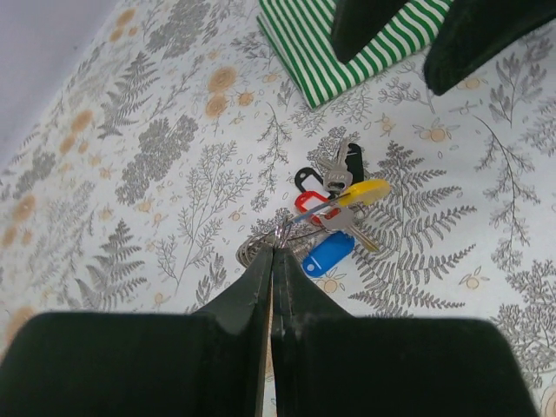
Say the depth of point (x=155, y=41).
=> 20.0 in
Point (x=543, y=225) — depth?
=> 9.0 in
I need to know which of point (x=373, y=69) and point (x=466, y=139) is farther from the camera.
=> point (x=373, y=69)
Depth reading at point (x=168, y=146)?
=> 15.8 in
